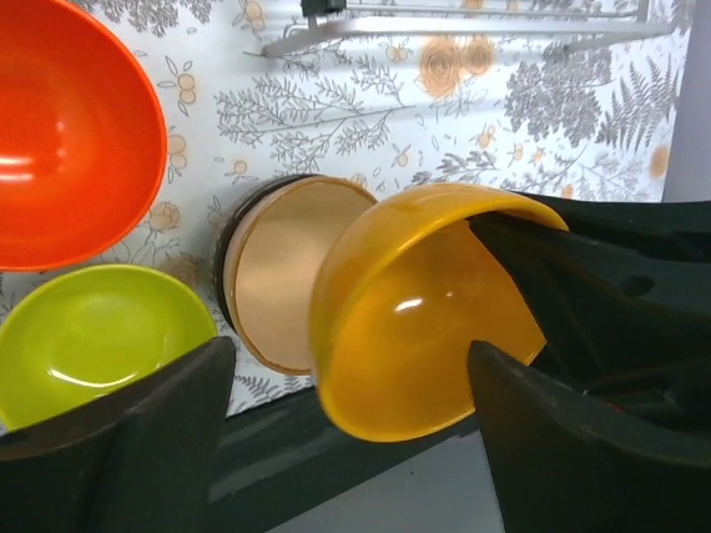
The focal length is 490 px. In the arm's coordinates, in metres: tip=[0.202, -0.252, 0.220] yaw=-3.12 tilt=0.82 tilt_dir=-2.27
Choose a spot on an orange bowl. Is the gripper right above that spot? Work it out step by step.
Orange bowl: at (66, 135)
Going straight down, the gripper lands at: (334, 340)
Offset right in the image ≈ -0.054 m
Offset up in the image ≈ 0.063 m
Image right, in the arm's axes = (cos(yaw), sin(yaw)) = (cos(-3.12), sin(-3.12)) = (-1.000, -0.022)
Image up, in the arm's axes = (-sin(yaw), cos(yaw)) = (0.022, -1.000)
Move = offset right × image right + offset up × image up = -0.054 × (-1.000, -0.022) + 0.063 × (0.022, -1.000) = (0.055, -0.062) m
Goal = tip + move = (0.202, -0.252) + (0.055, -0.062) = (0.257, -0.314) m
Distance to move = √(0.055² + (-0.062)²) = 0.083 m
Lined up (within 0.02 m)? 0.083 ≥ 0.02, so no
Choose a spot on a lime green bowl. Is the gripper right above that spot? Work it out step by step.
Lime green bowl: at (102, 326)
Going straight down, the gripper lands at: (334, 340)
Offset right in the image ≈ -0.046 m
Offset up in the image ≈ -0.045 m, after correcting for the viewing angle (in raw pixels, the point is above the landing spot)
Image right, in the arm's axes = (cos(yaw), sin(yaw)) = (cos(-3.12), sin(-3.12)) = (-1.000, -0.022)
Image up, in the arm's axes = (-sin(yaw), cos(yaw)) = (0.022, -1.000)
Move = offset right × image right + offset up × image up = -0.046 × (-1.000, -0.022) + (-0.045) × (0.022, -1.000) = (0.045, 0.046) m
Goal = tip + move = (0.202, -0.252) + (0.045, 0.046) = (0.247, -0.206) m
Distance to move = √(0.045² + 0.046²) = 0.064 m
Lined up (within 0.02 m)? 0.064 ≥ 0.02, so no
